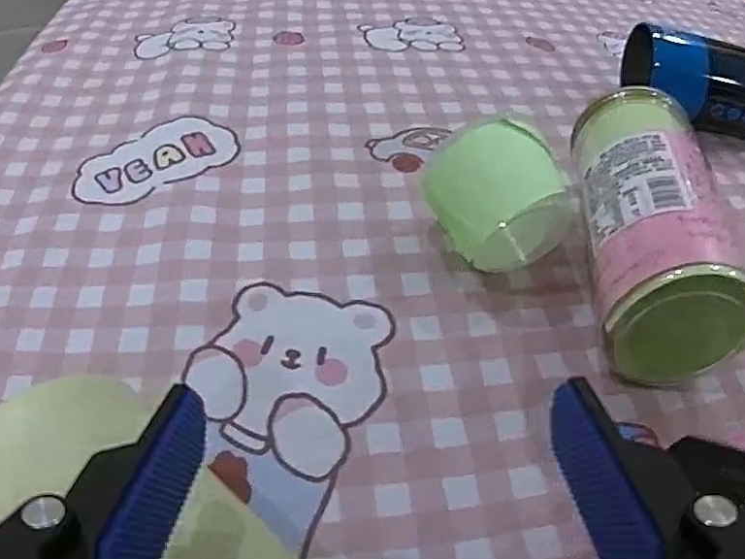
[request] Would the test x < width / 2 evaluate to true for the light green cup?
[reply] no
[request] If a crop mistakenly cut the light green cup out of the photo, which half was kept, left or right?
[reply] left
